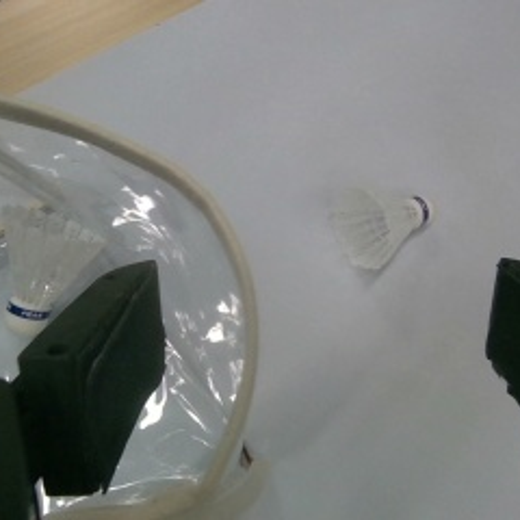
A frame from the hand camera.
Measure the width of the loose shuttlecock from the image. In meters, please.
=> ~0.063 m
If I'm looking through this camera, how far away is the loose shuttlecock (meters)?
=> ~0.381 m
